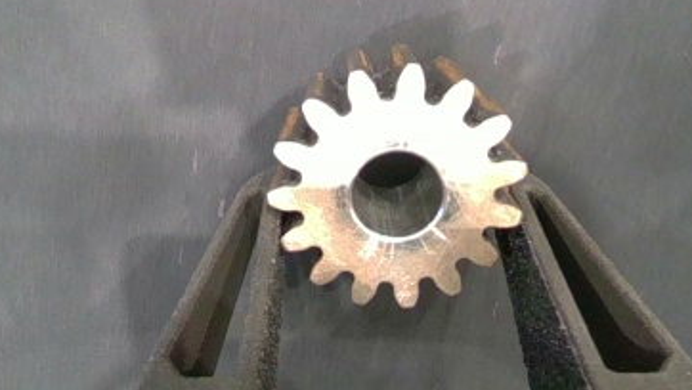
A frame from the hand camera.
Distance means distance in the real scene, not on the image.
distance point <318, 79> to point <622, 312>: 7.1 cm
point <597, 65> depth (from camera): 12.8 cm
point <691, 148> distance to camera: 13.2 cm
point <454, 192> depth value: 10.3 cm
point <622, 312> compared to point <129, 241>, nearer: point <622, 312>
camera-to-point <421, 52> distance: 12.7 cm
real distance point <454, 192> to point <691, 148>: 6.3 cm
camera depth of point <318, 79>: 12.6 cm
